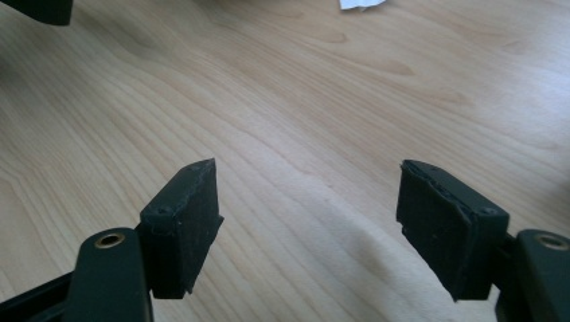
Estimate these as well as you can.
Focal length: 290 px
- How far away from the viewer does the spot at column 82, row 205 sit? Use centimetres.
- 15.6 cm.
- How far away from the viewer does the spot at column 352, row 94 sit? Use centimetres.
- 17.6 cm.
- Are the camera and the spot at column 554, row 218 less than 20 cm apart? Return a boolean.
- True
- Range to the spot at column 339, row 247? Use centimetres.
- 13.4 cm.
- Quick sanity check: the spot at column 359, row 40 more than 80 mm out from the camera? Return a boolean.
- True
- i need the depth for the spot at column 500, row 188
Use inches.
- 5.5 in.
